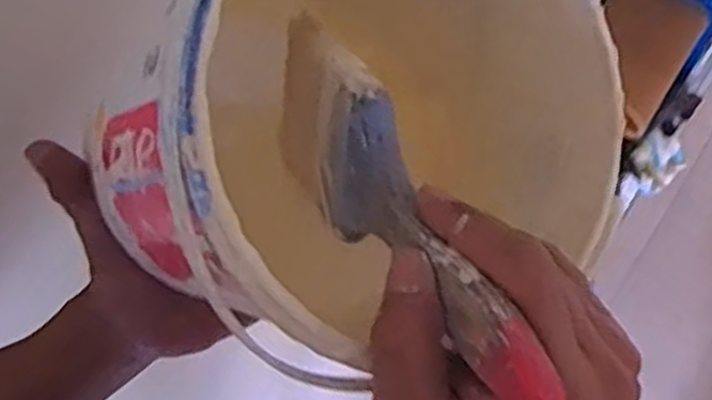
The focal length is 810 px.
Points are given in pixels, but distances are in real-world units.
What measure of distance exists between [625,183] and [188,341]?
208.0 cm

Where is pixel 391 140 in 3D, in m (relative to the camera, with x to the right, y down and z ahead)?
(0.013, -0.021, 0.288)

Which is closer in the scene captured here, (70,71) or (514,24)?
(514,24)

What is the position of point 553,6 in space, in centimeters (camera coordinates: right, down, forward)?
(7.9, -7.8, 32.6)

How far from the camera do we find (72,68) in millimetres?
462

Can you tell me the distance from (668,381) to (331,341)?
8.257 feet

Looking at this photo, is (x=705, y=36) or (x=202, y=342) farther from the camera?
(x=705, y=36)

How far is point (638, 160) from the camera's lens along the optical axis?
2.362 metres

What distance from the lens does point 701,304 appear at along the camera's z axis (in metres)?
2.654

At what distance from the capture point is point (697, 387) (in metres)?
2.517

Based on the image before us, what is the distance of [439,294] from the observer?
25.5 centimetres

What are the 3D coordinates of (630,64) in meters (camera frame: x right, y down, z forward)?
(0.719, -0.355, 2.125)

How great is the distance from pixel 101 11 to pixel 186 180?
245 mm

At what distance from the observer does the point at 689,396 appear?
2.513 meters

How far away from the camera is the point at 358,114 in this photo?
29.2cm

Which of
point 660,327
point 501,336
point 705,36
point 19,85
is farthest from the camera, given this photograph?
point 660,327

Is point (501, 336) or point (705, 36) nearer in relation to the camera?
point (501, 336)

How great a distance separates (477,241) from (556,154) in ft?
0.356

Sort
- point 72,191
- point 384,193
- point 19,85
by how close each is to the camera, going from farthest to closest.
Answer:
point 19,85 > point 72,191 > point 384,193

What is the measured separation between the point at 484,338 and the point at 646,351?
8.339 ft

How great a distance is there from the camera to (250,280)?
0.253 meters

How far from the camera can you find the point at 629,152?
2.338 m

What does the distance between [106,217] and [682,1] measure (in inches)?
86.08
